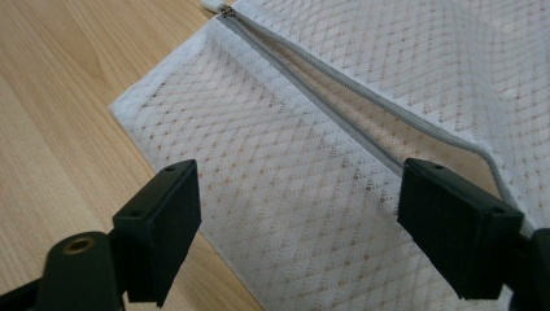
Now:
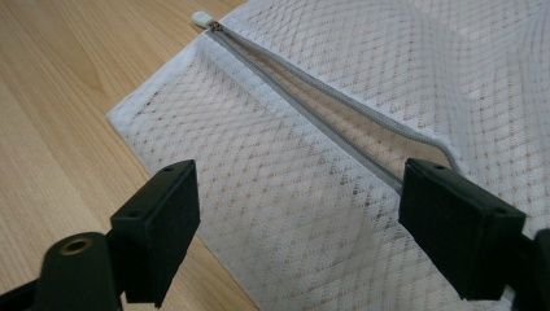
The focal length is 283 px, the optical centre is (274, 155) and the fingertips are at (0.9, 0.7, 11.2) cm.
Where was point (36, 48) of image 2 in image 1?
[32, 31]
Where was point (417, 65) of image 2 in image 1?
[451, 60]
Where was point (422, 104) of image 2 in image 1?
[459, 104]
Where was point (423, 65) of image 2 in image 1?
[458, 60]
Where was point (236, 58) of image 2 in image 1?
[251, 47]
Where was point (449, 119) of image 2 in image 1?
[489, 122]
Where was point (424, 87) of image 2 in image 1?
[461, 85]
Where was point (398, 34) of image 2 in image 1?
[430, 25]
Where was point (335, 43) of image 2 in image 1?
[360, 33]
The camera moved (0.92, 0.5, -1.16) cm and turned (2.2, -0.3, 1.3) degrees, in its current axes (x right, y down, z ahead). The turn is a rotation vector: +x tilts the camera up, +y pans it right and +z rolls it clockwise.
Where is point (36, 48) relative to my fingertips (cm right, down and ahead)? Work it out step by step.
Same point in image 1: (32, 31)
Lens distortion: small
Without the rotation = (32, 31) rotated by (-2.2, 0.3, -1.3) degrees = (36, 50)
Shift in y = 50 - 48 = 2 px, too small to triangulate
Estimated depth ≈ 17.9 cm
Right of the camera = (x - centre x) * depth / focal length = (36 - 274) * 17.9 / 283 = -15.1 cm
Down from the camera = (y - centre y) * depth / focal length = (48 - 155) * 17.9 / 283 = -6.8 cm
Offset = (right, down, depth) - fingertips = (-15.1, -6.8, 17.9) - (0.9, 0.7, 11.2) = (-16.0, -7.5, 6.7) cm
Between the fingers? no
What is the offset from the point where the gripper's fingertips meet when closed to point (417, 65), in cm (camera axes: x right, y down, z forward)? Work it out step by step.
Same point in image 1: (451, 60)
Lens distortion: small
Without the rotation = (451, 60) rotated by (-2.2, 0.3, -1.3) degrees = (449, 68)
Shift in x = 449 - 417 = 32 px
Pixels from centre = 449 - 274 = 175 px
Depth = (focal length * move right - pixels from centre * move ahead) / shift = (283 * 0.92 - 175 * (-1.16)) / 32 = (260.36 - (-203)) / 32 = 463.36 / 32 = 14.5 cm
Right of the camera = (x - centre x) * depth / focal length = (417 - 274) * 14.5 / 283 = 7.3 cm
Down from the camera = (y - centre y) * depth / focal length = (65 - 155) * 14.5 / 283 = -4.6 cm
Offset = (right, down, depth) - fingertips = (7.3, -4.6, 14.5) - (0.9, 0.7, 11.2) = (6.4, -5.3, 3.3) cm
Between the fingers? no
